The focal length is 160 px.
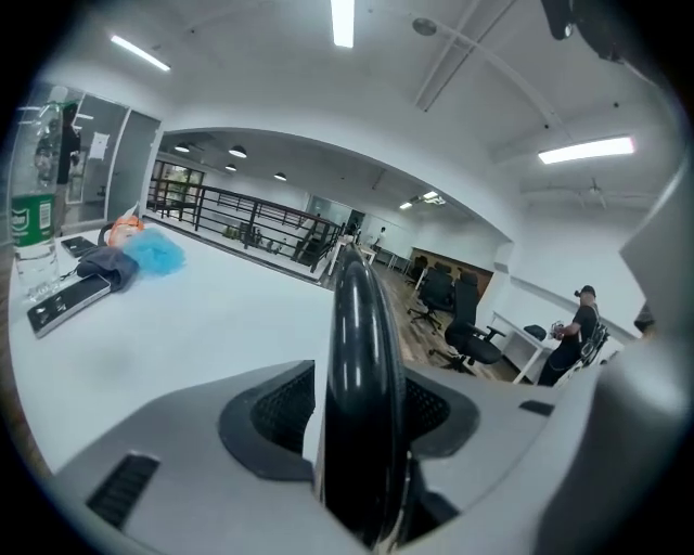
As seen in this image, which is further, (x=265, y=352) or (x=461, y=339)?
(x=461, y=339)

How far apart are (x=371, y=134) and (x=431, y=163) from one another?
106.9cm

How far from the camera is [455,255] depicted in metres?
4.473

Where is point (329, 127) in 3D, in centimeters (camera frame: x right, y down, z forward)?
(-32.9, -243.9, 208.4)

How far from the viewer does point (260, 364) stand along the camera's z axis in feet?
0.727

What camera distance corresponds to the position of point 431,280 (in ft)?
8.808

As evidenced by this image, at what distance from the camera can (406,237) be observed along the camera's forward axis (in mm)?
5201

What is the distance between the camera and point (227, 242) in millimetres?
2691

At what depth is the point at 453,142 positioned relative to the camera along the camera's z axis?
81.06 inches

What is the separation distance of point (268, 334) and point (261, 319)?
0.045m

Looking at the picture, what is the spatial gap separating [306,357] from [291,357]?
27mm

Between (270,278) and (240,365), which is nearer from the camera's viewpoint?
(240,365)

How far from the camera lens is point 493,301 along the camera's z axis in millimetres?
2836

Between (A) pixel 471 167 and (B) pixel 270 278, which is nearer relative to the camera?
(B) pixel 270 278

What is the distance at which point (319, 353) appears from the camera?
0.942 ft

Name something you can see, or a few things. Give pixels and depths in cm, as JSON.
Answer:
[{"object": "chair", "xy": [464, 340], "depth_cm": 133.7}]

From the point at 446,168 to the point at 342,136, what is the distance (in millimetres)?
1794

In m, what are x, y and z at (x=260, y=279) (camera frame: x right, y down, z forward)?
(-0.269, 0.003, 0.462)
